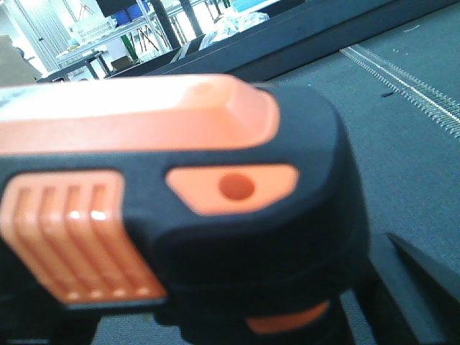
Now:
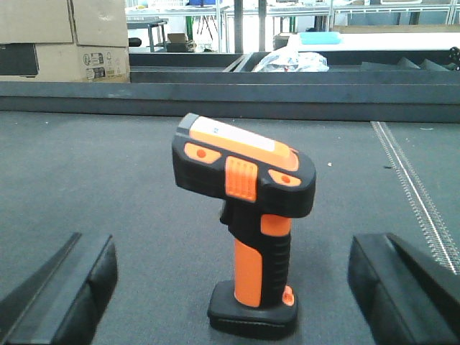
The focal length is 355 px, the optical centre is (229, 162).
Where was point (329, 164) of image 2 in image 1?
hidden
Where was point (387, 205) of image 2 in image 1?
[414, 148]
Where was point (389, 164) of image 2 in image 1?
[388, 89]
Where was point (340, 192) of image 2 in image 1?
hidden
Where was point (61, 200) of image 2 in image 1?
out of view
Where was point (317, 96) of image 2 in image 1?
[263, 47]
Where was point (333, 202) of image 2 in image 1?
hidden
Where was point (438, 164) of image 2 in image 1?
[452, 62]
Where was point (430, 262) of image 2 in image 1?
on the gripper
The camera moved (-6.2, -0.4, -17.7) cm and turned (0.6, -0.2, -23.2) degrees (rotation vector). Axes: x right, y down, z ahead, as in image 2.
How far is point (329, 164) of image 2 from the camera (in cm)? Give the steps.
In image 1: hidden, so can't triangulate
Depth: about 59.6 cm
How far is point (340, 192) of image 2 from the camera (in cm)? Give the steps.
In image 1: hidden, so can't triangulate
Depth: about 51.9 cm
